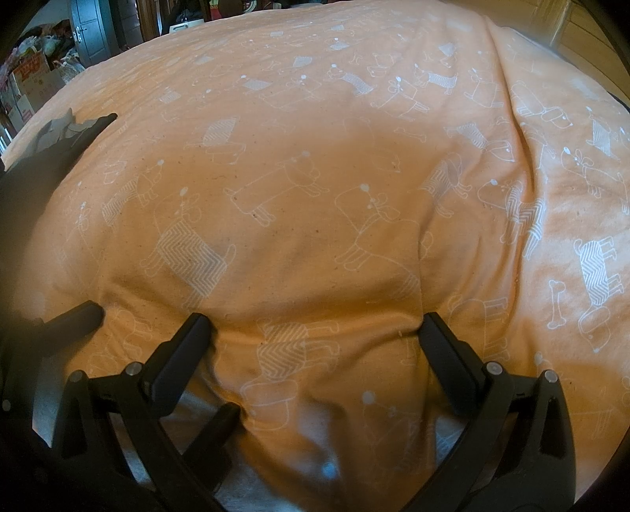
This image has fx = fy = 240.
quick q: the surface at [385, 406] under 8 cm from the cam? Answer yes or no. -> No.
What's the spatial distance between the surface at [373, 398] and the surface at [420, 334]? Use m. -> 0.044 m.
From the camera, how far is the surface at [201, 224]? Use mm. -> 155 mm.
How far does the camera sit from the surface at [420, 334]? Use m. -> 0.120 m.
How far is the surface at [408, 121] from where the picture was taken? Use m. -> 0.227 m.
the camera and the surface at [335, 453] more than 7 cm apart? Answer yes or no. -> Yes.
